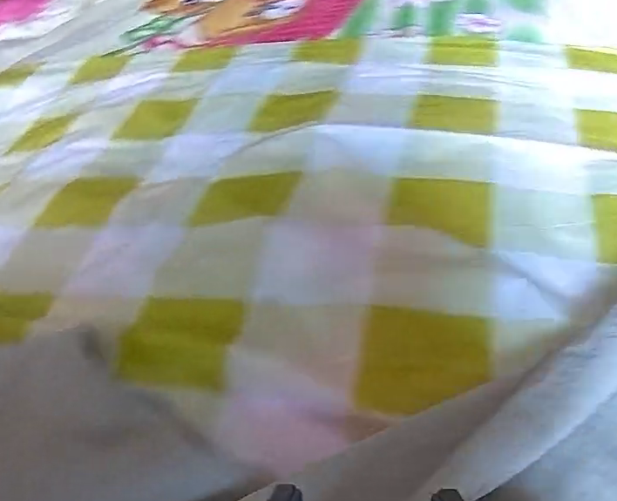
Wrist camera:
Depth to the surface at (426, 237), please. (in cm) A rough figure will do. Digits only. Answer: 33
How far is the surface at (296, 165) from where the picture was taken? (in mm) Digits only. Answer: 398
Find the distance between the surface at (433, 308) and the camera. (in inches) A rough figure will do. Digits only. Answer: 11
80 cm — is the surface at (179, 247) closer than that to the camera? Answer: Yes.
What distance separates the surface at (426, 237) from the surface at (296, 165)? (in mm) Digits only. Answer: 108
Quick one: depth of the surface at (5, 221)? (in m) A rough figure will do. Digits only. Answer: 0.40
